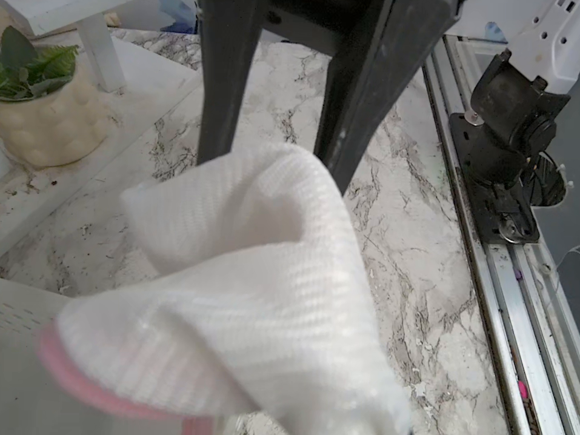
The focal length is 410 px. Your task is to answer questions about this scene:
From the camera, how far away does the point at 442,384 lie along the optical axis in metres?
0.361

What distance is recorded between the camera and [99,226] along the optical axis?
0.456 m

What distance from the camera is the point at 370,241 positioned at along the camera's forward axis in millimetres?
445

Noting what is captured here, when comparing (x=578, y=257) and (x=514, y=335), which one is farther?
(x=578, y=257)

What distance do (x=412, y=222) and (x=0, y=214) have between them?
41.9 centimetres

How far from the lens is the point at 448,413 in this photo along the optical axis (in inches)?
13.74

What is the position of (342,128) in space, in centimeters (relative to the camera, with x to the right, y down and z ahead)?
(1.6, -2.5, 12.1)

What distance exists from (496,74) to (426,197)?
157 mm

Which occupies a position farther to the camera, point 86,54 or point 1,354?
point 86,54

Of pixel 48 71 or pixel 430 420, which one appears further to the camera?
pixel 48 71

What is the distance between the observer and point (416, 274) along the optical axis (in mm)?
421

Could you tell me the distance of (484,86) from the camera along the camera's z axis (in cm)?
39.0

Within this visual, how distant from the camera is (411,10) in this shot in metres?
0.103

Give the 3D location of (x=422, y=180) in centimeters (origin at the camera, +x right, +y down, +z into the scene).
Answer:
(16.9, -4.4, 49.3)

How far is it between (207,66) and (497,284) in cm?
40.9

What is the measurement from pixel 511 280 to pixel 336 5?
0.391 metres

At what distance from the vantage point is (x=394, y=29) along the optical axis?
0.346ft

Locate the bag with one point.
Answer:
[248, 288]

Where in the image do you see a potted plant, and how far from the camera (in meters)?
[39, 111], 0.423 meters
